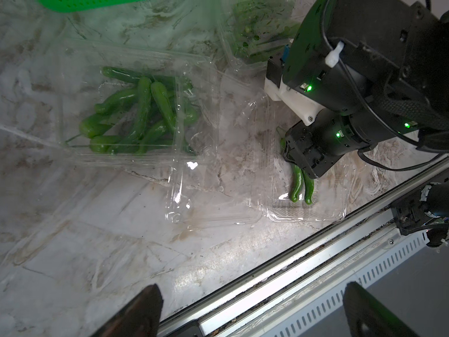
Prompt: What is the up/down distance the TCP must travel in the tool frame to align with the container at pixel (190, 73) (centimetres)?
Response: Up by 8.9 centimeters

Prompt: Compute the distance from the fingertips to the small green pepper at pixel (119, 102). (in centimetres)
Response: 27.4 centimeters

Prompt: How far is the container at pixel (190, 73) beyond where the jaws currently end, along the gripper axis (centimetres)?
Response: 28.0 centimeters

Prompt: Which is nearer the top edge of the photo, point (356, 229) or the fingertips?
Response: Point (356, 229)

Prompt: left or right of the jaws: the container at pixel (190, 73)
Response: Left

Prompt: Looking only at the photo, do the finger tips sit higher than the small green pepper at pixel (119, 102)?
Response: No

